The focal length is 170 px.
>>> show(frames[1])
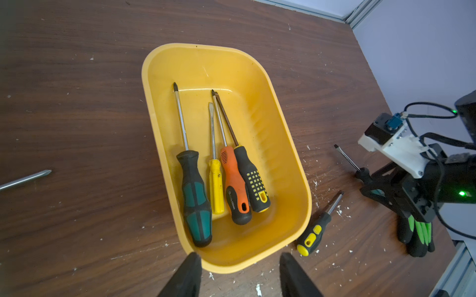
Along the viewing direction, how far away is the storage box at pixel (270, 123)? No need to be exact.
249 mm
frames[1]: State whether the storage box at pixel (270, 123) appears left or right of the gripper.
Right
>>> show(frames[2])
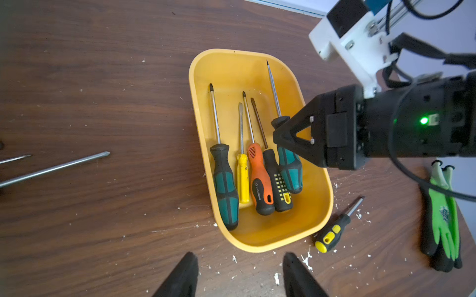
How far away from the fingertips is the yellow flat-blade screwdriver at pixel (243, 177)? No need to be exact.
149 mm
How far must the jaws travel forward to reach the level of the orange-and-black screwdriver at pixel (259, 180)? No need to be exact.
136 mm
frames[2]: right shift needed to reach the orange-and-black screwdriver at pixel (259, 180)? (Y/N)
Y
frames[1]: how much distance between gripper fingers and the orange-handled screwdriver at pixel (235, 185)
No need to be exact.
125 mm
